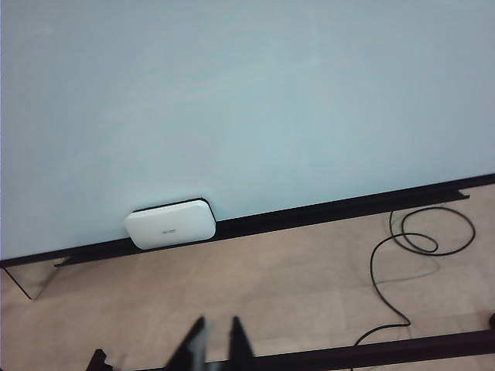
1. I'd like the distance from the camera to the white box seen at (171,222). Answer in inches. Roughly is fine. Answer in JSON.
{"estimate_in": 20}
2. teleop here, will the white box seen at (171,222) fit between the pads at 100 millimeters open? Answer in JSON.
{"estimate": true}
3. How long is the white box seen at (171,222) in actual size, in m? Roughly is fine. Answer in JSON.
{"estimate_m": 0.13}
